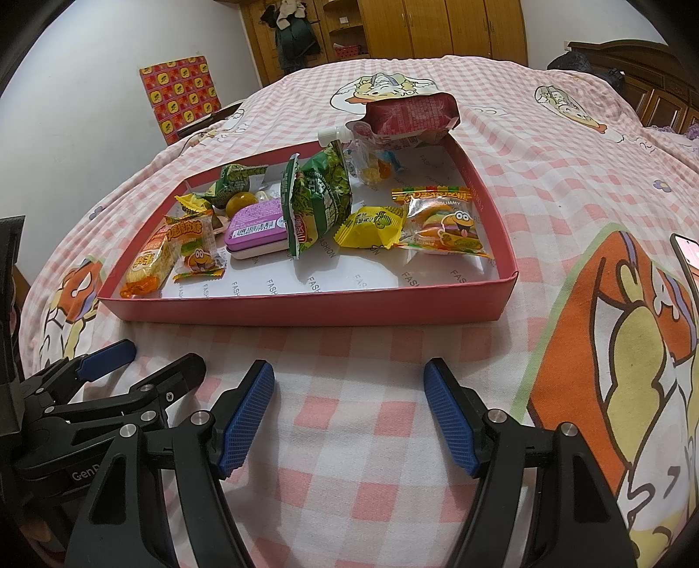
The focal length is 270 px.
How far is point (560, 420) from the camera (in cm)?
7.9
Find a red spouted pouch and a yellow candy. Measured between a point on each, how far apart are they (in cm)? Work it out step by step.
Red spouted pouch: at (410, 114), depth ≈ 13.6 cm
Yellow candy: at (369, 227), depth ≈ 14.3 cm
Difference across the image ≈ 8.0 cm
Depth difference = 14.3 − 13.6 = 0.7 cm
Total distance = √(difference across the image² + depth difference²) = √(8.0² + 0.7²) = 8.0 cm
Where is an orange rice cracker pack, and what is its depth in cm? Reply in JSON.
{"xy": [148, 264], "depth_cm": 16.6}
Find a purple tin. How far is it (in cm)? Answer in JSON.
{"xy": [258, 227], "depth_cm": 16.2}
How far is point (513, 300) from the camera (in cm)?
11.7
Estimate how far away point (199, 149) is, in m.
0.500
